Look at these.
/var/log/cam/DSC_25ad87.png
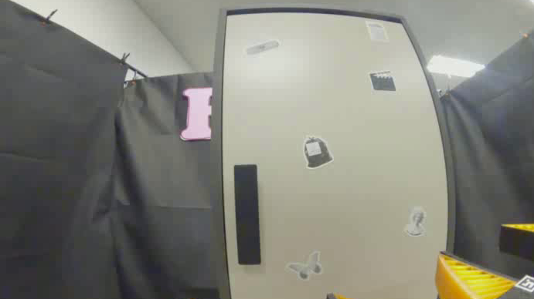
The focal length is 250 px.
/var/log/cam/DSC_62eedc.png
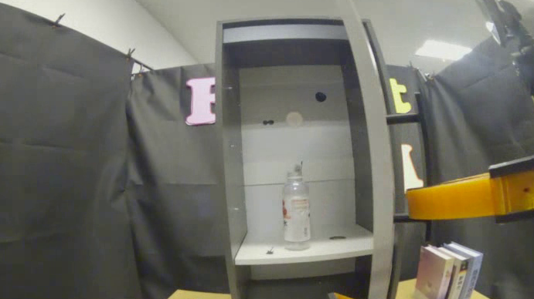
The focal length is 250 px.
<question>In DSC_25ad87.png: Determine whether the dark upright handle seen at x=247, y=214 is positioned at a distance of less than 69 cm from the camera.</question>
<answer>yes</answer>
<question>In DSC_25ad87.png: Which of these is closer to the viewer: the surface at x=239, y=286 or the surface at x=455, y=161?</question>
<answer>the surface at x=239, y=286</answer>
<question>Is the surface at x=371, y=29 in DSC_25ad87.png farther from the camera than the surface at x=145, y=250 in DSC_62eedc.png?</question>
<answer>no</answer>
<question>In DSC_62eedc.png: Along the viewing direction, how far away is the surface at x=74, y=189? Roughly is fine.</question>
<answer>roughly 84 cm</answer>
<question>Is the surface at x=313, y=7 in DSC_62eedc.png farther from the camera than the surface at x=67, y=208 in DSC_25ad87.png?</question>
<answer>yes</answer>
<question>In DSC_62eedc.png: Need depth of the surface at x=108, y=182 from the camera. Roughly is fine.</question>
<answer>roughly 105 cm</answer>
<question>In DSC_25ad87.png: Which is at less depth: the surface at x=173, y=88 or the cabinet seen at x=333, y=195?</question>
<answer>the cabinet seen at x=333, y=195</answer>
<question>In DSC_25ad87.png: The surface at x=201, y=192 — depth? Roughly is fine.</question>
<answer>roughly 117 cm</answer>
